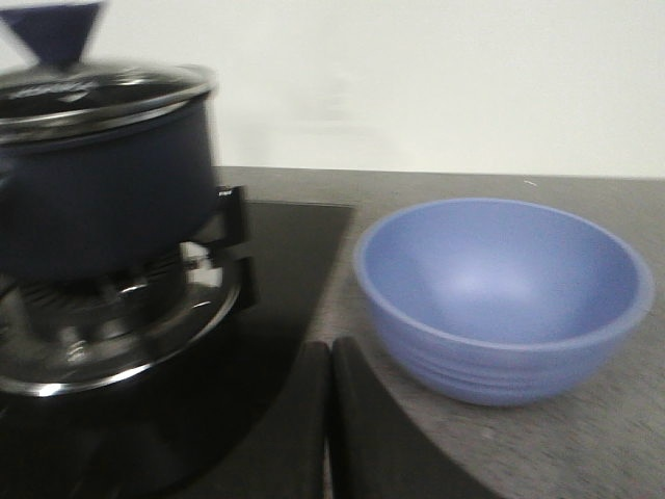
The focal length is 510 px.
Q1. Estimate depth: the spot at pixel [612, 256]. (in millimetres)
A1. about 298 millimeters

Q2. Please identify which of the spot at pixel [205, 456] and the spot at pixel [242, 160] is nearest the camera.
A2. the spot at pixel [205, 456]

Q3. Work out how far the spot at pixel [345, 240] is from the camera's viewpoint. (in millimetres)
A3. about 449 millimeters

Q4. What's the camera's distance to the spot at pixel [309, 49]? (in millimetres)
A4. about 539 millimeters

Q5. How far back from the lens is the spot at pixel [19, 32]? (in millimetres)
A5. about 281 millimeters

Q6. What distance is the spot at pixel [160, 395] from the camera at? (in millimetres)
A6. about 297 millimeters

